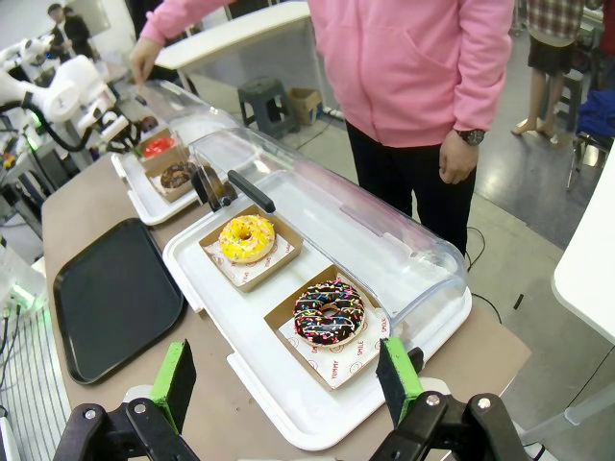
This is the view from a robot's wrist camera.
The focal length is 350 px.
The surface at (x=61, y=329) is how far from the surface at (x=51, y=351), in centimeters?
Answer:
Looks like 22.2 centimeters.
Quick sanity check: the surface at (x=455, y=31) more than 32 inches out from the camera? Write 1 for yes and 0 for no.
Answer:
0
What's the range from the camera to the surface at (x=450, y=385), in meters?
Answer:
I'd estimate 0.382 meters.
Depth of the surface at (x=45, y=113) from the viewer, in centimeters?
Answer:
Depth: 63.9 centimeters.
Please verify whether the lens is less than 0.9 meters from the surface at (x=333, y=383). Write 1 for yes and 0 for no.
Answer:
1
